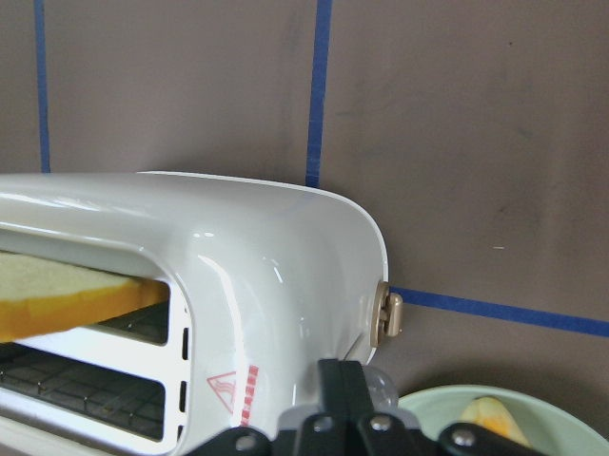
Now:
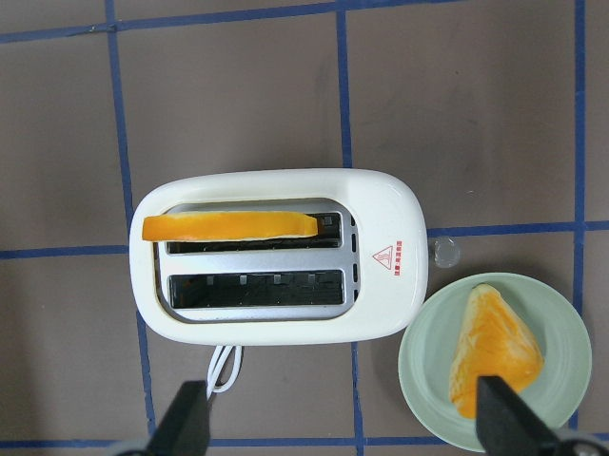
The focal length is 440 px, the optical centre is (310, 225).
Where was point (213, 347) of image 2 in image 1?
hidden
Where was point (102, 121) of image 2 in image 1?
[23, 71]
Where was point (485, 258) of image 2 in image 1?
[507, 358]
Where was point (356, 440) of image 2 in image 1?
out of view
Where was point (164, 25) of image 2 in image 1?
out of view
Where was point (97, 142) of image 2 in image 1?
[18, 99]
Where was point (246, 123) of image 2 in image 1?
[183, 93]
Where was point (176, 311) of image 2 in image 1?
out of view
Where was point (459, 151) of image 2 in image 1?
[491, 179]
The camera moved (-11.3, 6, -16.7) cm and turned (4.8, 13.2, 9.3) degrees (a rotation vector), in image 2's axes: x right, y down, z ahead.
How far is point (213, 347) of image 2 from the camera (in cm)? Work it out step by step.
Match in image 1: hidden, so can't triangulate
Depth ≈ 50.8 cm
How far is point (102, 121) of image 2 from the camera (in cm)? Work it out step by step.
Match in image 1: (23, 71)
Lens distortion: small
Corrected for the turn = (23, 71) rotated by (-4.8, -13.2, -9.3) degrees = (-165, 149)
Disparity in x = -165 − 102 = -267 px
Pixels from centre = -165 − 310 = -475 px
Depth = (focal length × move right − pixels from centre × move ahead) / disparity = (440 × (-11.3) − (-475) × (-16.7)) / (-267) = (-4972 − 7932.5) / (-267) = -12904.5 / (-267) = 48.3 cm
